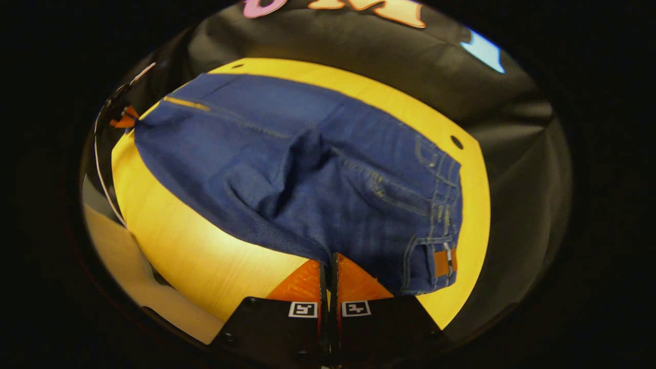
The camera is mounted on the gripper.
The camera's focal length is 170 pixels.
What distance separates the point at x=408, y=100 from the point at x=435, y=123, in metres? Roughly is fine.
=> 0.12 metres.
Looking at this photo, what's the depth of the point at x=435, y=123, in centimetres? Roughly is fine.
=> 38 centimetres.
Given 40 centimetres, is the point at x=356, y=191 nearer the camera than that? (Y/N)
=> Y.
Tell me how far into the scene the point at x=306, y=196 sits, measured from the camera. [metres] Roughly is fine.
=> 0.19 metres.
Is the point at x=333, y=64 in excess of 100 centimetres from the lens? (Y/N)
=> N.
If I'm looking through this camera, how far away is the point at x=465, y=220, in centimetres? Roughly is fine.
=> 25 centimetres.
